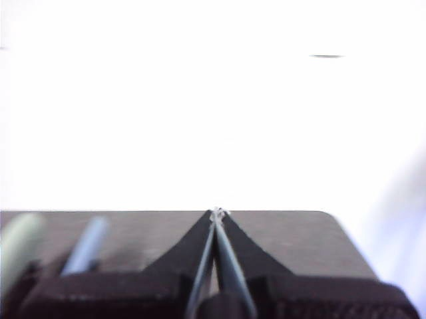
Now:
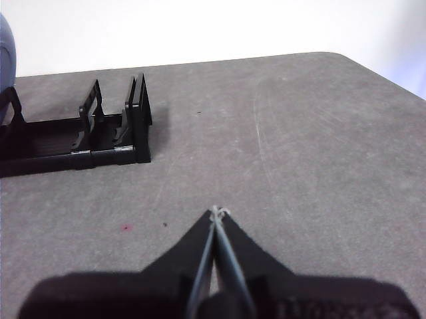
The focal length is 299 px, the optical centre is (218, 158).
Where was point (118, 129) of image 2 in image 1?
hidden
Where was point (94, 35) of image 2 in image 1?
[155, 186]
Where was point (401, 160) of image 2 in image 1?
out of view
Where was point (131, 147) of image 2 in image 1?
out of view
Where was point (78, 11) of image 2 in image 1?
[148, 171]
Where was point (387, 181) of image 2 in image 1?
out of view
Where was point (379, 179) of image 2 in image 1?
out of view
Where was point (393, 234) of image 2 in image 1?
out of view
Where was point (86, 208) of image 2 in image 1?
out of view
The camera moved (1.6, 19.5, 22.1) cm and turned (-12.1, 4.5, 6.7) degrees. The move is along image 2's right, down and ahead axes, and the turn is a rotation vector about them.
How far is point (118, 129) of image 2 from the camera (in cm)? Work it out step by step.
Same point in image 1: hidden, so can't triangulate
Depth by eye ≈ 42.5 cm
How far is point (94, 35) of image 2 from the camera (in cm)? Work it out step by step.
Same point in image 1: (155, 186)
Lens distortion: small
Corrected for the turn = (155, 186) rotated by (12.1, -4.5, -6.7) degrees = (130, 131)
Disparity in y = 131 - 35 = 96 px
Pixels from centre = 131 - 158 = -27 px
Depth = (focal length × move down - pixels from centre × move ahead) / disparity = (299 × 19.5 - (-27) × 22.1) / 96 = (5830.5 - (-596.7)) / 96 = 6427.2 / 96 = 67.0 cm
